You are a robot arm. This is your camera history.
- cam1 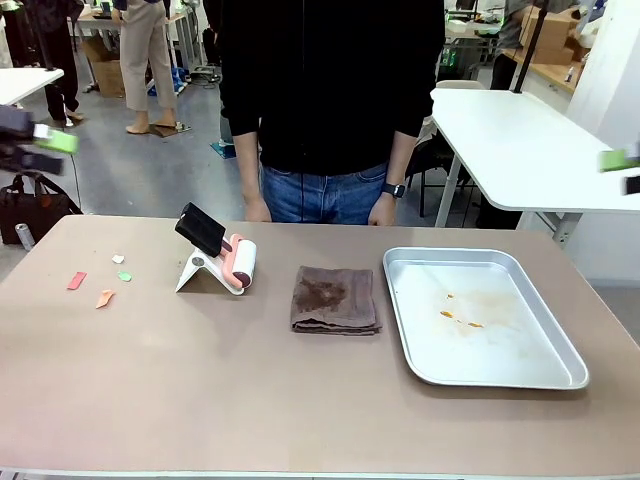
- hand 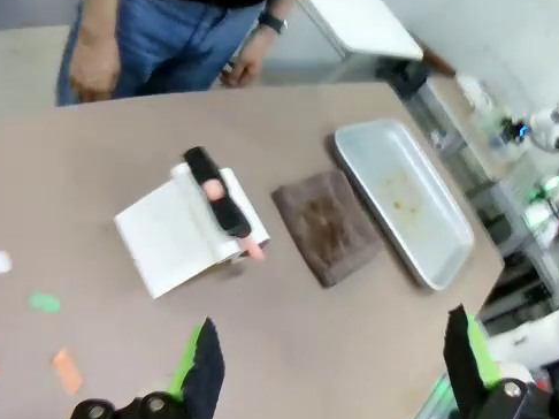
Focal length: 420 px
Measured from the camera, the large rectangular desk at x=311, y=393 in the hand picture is 48.9 centimeters away.
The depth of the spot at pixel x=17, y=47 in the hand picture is 138.6 centimeters.
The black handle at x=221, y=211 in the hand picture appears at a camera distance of 35.6 centimeters.
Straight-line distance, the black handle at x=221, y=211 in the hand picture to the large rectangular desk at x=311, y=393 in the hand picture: 27.9 centimeters.
